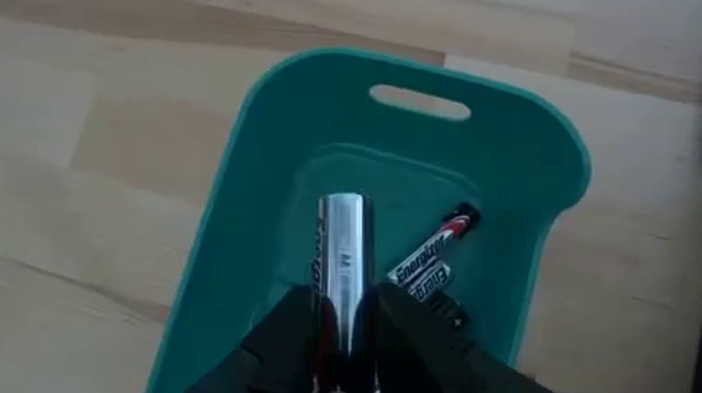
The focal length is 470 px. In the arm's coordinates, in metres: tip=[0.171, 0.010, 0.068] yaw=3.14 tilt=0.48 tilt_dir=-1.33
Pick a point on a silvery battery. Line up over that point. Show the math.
Silvery battery: pixel (340, 282)
Where the gripper would land: (336, 299)
Offset right in the picture ~ 0.002 m
Offset up in the picture ~ 0.004 m
Picture right, in the arm's axes = (cos(yaw), sin(yaw)) = (cos(3.14), sin(3.14)) = (-1.000, 0.002)
Picture up, in the arm's axes = (-sin(yaw), cos(yaw)) = (-0.002, -1.000)
Move = offset right * picture right + offset up * picture up = 0.002 * (-1.000, 0.002) + 0.004 * (-0.002, -1.000) = (-0.002, -0.004) m
Goal = tip + move = (0.171, 0.010) + (-0.002, -0.004) = (0.169, 0.006) m
Length of the move = sqrt((-0.002)**2 + (-0.004)**2) = 0.004 m
Lined up before moving (within 0.02 m)? 0.004 < 0.02, so yes
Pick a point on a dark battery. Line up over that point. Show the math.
Dark battery: pixel (431, 258)
Where the gripper would land: (336, 299)
Offset right in the picture ~ 0.034 m
Offset up in the picture ~ 0.012 m
Picture right, in the arm's axes = (cos(yaw), sin(yaw)) = (cos(3.14), sin(3.14)) = (-1.000, 0.002)
Picture up, in the arm's axes = (-sin(yaw), cos(yaw)) = (-0.002, -1.000)
Move = offset right * picture right + offset up * picture up = 0.034 * (-1.000, 0.002) + 0.012 * (-0.002, -1.000) = (-0.034, -0.012) m
Goal = tip + move = (0.171, 0.010) + (-0.034, -0.012) = (0.137, -0.002) m
Length of the move = sqrt((-0.034)**2 + (-0.012)**2) = 0.036 m
Lined up before moving (within 0.02 m)? 0.036 >= 0.02, so no
